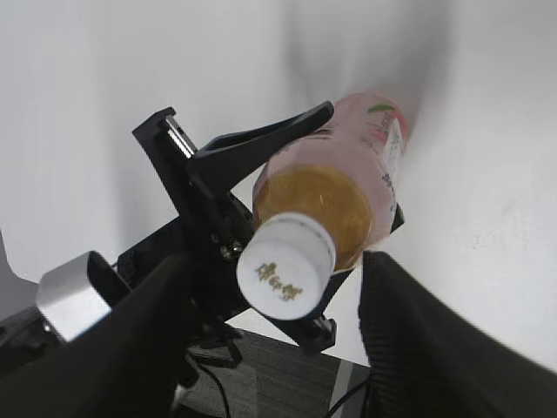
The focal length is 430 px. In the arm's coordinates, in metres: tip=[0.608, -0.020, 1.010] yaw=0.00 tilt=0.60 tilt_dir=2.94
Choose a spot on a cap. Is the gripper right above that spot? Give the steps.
Cap: pixel (287, 265)
Spot straight below the gripper: (276, 282)
Gap right in the picture ≈ 0.008 m
Gap up in the picture ≈ 0.011 m
Picture right, in the arm's axes = (cos(yaw), sin(yaw)) = (cos(0.00), sin(0.00)) = (1.000, 0.000)
Picture up, in the arm's axes = (-sin(yaw), cos(yaw)) = (0.000, 1.000)
Move = gap right × picture right + gap up × picture up = 0.008 × (1.000, 0.000) + 0.011 × (0.000, 1.000) = (0.008, 0.011) m
Target = tip + move = (0.608, -0.020) + (0.008, 0.011) = (0.616, -0.009) m
Distance to move = √(0.008² + 0.011²) = 0.014 m
Lined up (within 0.02 m)? 0.014 < 0.02, so yes
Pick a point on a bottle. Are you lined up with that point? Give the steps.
Bottle: pixel (347, 186)
Spot straight below the gripper: (276, 282)
Gap right in the picture ≈ 0.006 m
Gap up in the picture ≈ 0.020 m
Picture right, in the arm's axes = (cos(yaw), sin(yaw)) = (cos(0.00), sin(0.00)) = (1.000, 0.000)
Picture up, in the arm's axes = (-sin(yaw), cos(yaw)) = (0.000, 1.000)
Move = gap right × picture right + gap up × picture up = 0.006 × (1.000, 0.000) + 0.020 × (0.000, 1.000) = (0.006, 0.020) m
Target = tip + move = (0.608, -0.020) + (0.006, 0.020) = (0.614, 0.000) m
Distance to move = √(0.006² + 0.020²) = 0.021 m
Lined up (within 0.02 m)? 0.021 ≥ 0.02, so no
